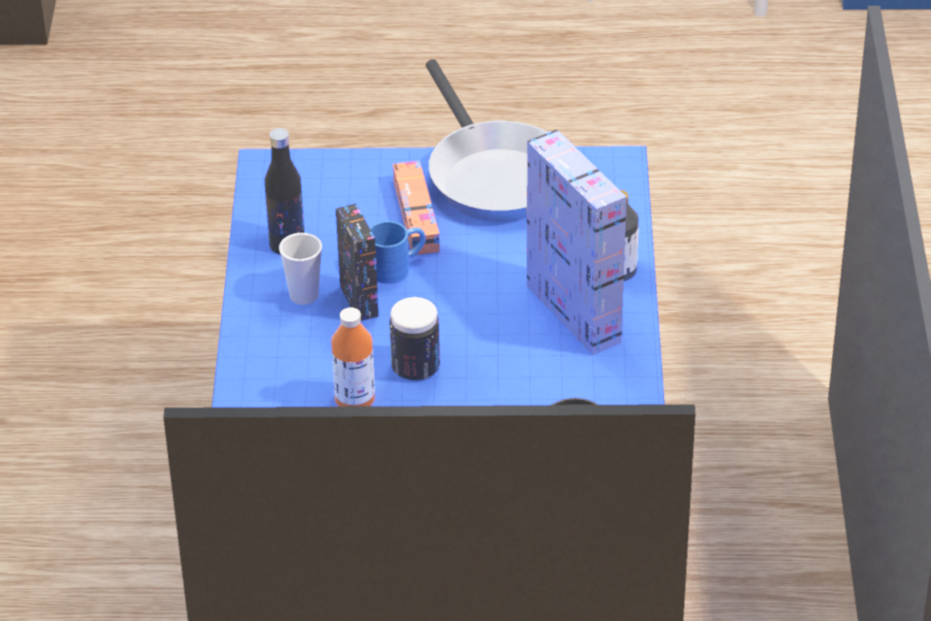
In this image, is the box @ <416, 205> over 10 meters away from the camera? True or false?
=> False.
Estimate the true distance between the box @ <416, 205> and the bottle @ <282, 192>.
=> Somewhere around 0.25 meters.
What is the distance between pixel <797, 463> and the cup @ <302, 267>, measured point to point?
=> About 1.14 meters.
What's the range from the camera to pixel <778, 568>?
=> Estimated at 4.83 meters.
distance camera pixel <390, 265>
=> Looks like 4.45 meters.
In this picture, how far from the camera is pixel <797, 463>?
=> Roughly 5.02 meters from the viewpoint.
